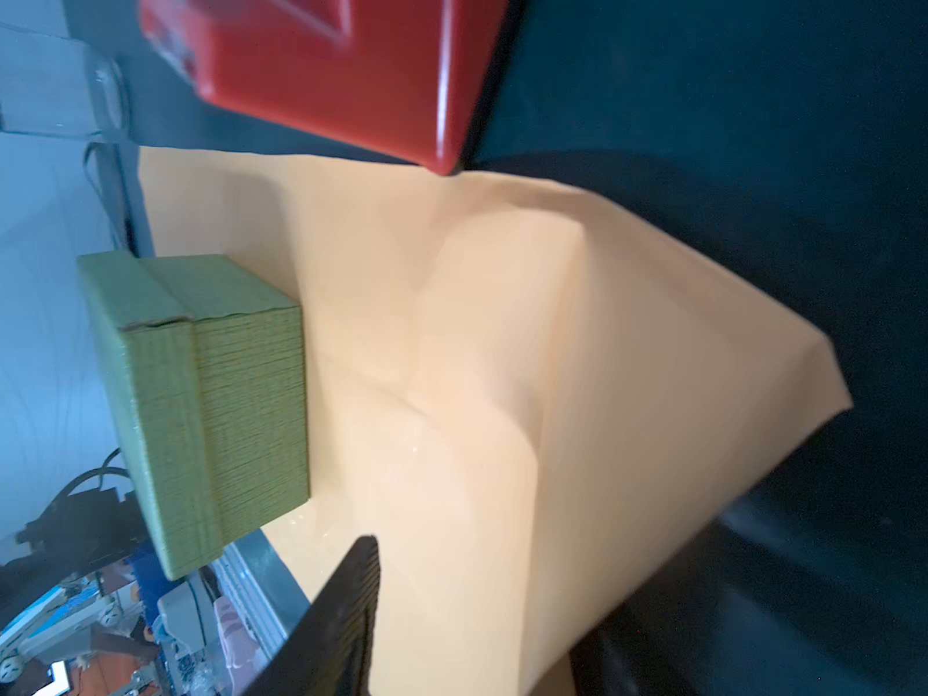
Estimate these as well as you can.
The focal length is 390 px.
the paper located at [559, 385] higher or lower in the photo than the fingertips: higher
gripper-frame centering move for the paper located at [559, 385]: right 1.1 inches / up 1.3 inches
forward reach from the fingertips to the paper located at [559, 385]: 1.0 inches
